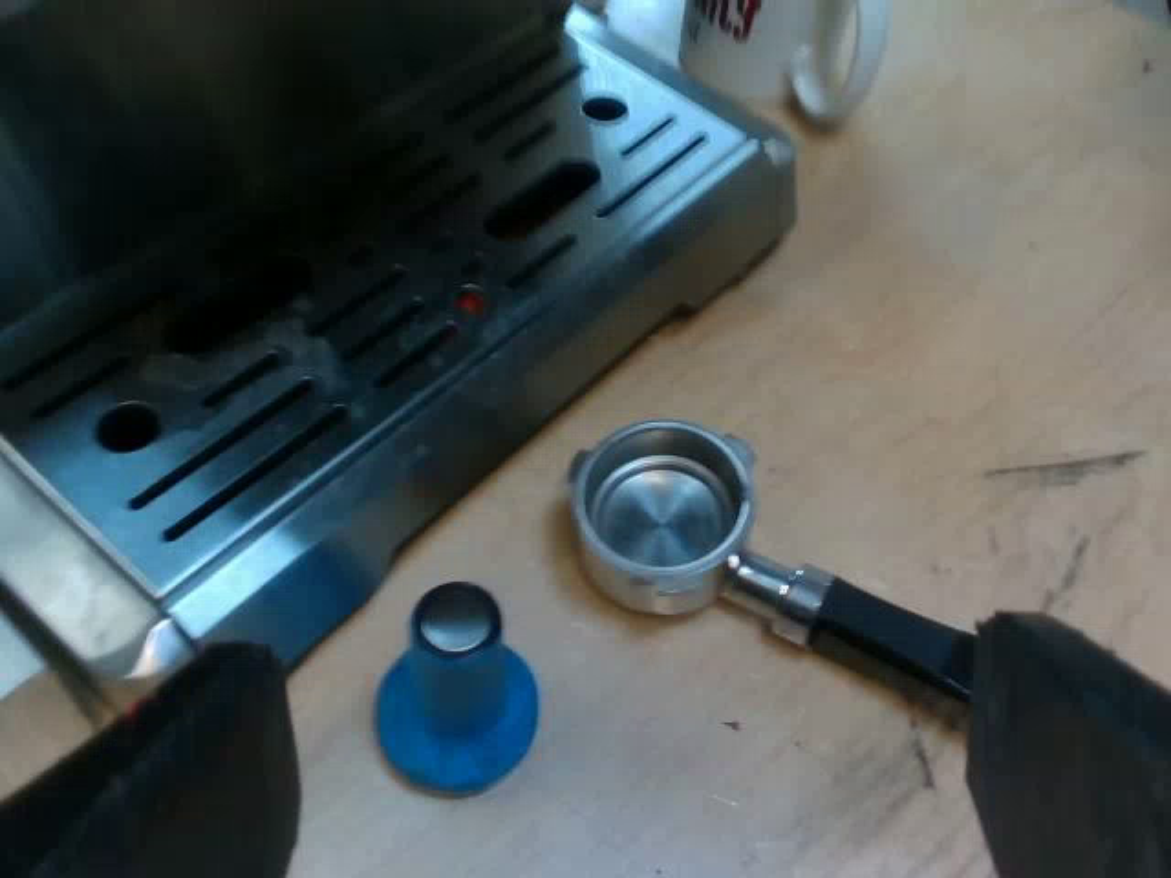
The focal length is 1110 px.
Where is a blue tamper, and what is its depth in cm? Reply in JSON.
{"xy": [458, 699], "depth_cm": 31.1}
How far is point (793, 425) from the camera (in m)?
0.432
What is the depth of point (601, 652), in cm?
37.0
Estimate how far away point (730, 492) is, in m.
0.374
